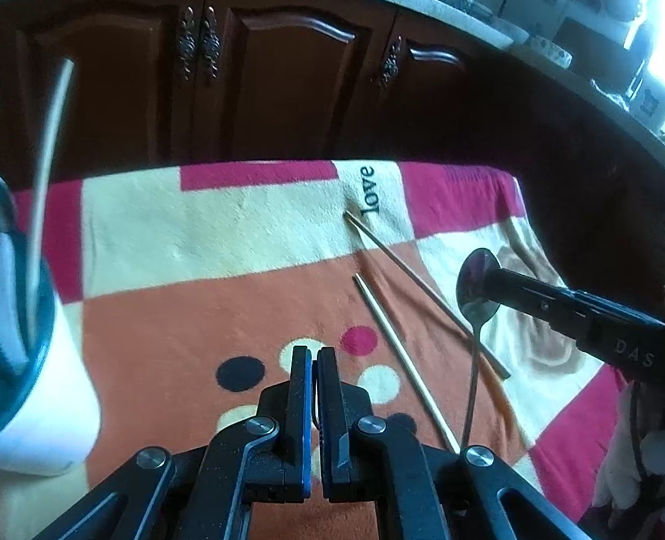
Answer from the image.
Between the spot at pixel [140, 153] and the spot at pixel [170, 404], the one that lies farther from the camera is the spot at pixel [140, 153].
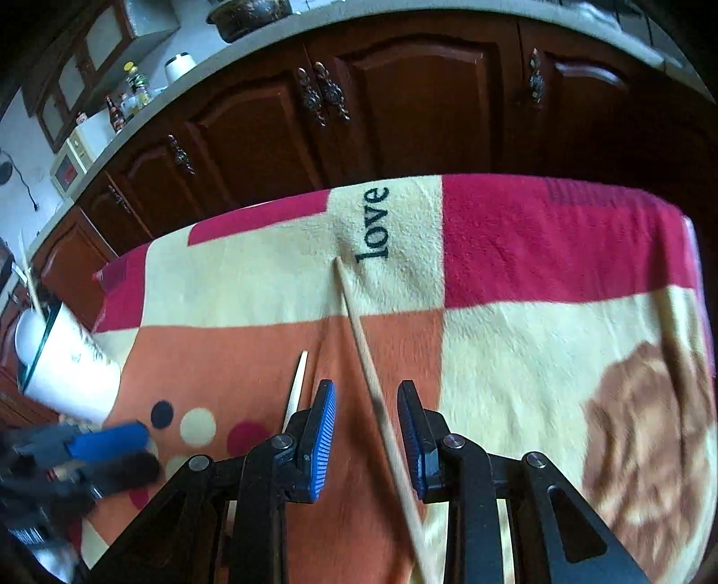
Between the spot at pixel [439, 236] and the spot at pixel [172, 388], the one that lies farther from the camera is the spot at pixel [172, 388].
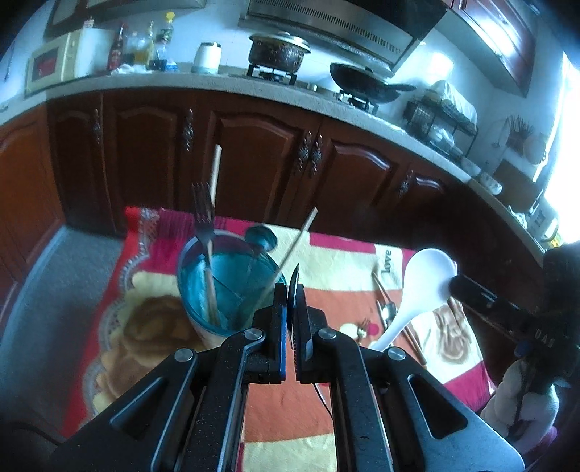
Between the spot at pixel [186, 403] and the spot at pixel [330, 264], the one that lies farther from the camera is the spot at pixel [330, 264].
